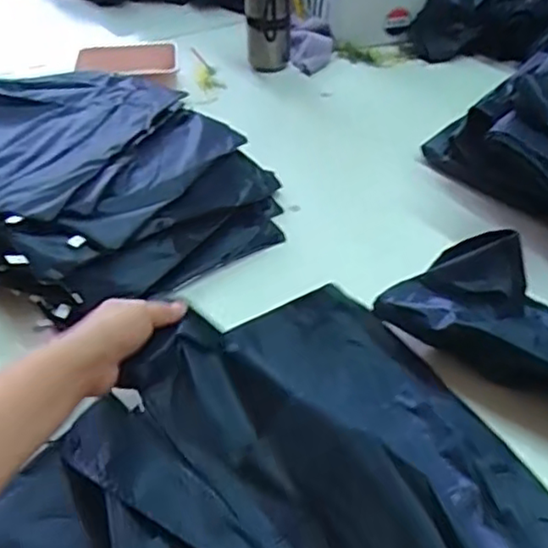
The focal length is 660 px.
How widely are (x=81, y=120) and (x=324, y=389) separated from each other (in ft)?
1.57

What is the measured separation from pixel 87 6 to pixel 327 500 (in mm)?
1224

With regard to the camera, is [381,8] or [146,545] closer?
[146,545]

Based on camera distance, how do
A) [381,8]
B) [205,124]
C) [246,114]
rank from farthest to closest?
[381,8], [246,114], [205,124]

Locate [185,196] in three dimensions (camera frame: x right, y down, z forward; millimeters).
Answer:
(-96, -84, 713)

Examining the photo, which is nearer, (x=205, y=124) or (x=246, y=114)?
(x=205, y=124)

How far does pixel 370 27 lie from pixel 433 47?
0.420 ft

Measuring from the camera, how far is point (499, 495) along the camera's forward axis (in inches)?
20.26

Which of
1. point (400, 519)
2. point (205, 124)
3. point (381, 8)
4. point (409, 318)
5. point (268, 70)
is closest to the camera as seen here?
point (400, 519)

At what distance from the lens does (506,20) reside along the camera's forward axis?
45.51 inches

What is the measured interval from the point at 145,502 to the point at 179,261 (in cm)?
28.8

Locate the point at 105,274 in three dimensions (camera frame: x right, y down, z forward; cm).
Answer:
(-16.7, 0.0, 64.8)

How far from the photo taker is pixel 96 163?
71.1 centimetres

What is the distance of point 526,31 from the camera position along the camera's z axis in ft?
3.74

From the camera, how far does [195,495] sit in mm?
478

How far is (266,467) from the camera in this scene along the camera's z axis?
1.612 feet

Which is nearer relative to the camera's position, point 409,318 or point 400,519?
point 400,519

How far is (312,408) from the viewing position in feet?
1.59

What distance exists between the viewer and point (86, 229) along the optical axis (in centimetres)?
63.7

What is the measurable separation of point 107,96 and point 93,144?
0.13m

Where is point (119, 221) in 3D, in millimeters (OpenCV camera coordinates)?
(-158, -54, 667)

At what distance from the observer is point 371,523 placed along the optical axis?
45.2cm
